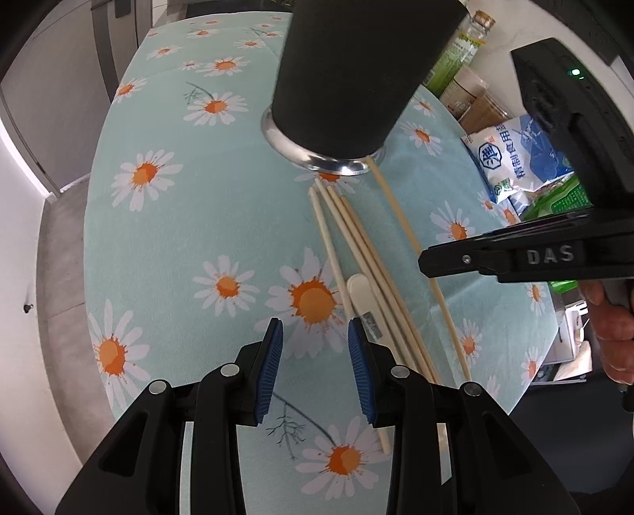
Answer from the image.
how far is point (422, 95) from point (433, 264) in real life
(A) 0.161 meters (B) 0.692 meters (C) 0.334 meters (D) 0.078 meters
C
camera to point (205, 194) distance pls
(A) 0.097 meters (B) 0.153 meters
B
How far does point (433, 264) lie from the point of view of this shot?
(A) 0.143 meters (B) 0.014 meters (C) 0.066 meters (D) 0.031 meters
A
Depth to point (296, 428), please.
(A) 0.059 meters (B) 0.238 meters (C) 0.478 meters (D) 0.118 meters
D
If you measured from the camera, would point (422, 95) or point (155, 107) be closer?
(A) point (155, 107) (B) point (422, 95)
A
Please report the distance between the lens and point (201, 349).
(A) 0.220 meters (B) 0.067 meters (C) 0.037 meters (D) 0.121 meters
D
